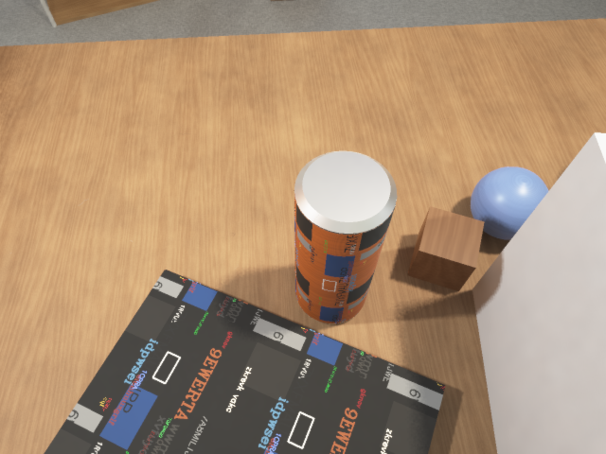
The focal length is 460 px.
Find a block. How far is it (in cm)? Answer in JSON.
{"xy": [446, 249], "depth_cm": 32.3}
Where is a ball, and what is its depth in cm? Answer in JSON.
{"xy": [507, 200], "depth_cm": 33.3}
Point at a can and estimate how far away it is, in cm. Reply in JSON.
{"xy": [339, 232], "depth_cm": 22.4}
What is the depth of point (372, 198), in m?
0.230
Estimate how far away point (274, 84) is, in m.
0.469
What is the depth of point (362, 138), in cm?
43.1
